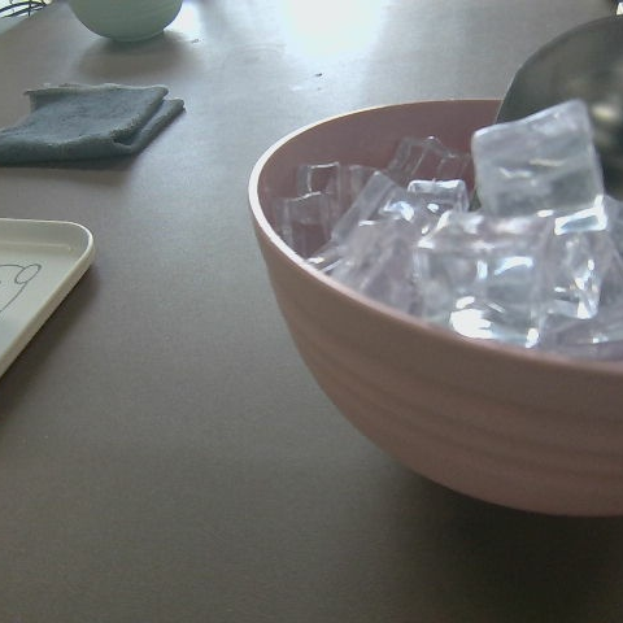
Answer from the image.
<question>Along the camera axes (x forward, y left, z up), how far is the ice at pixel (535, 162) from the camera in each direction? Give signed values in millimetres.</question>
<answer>(175, -63, 44)</answer>
